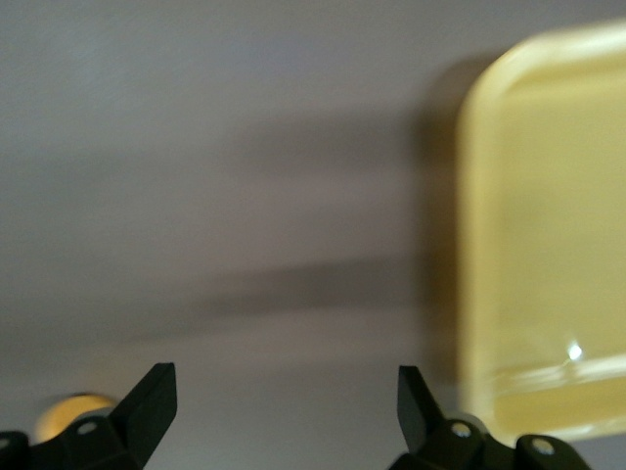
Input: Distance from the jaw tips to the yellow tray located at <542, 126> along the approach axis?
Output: Approx. 2.5 in
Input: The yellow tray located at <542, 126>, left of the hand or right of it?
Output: Right
